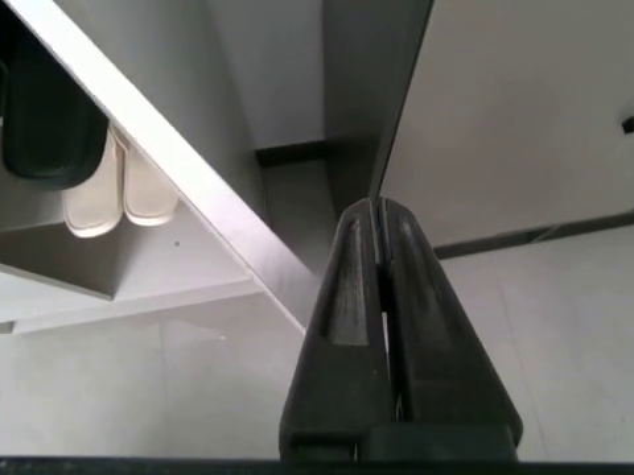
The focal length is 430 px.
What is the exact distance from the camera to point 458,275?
3.117 feet

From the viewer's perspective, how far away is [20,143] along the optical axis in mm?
394

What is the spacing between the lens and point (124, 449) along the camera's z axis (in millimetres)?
893

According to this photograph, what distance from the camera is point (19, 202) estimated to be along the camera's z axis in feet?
2.01

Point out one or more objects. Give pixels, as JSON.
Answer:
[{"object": "cream slippers", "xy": [122, 198]}, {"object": "open door", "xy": [190, 172]}]

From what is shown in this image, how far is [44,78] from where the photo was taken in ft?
1.32

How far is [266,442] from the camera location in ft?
2.88

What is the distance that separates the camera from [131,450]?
89.0 cm
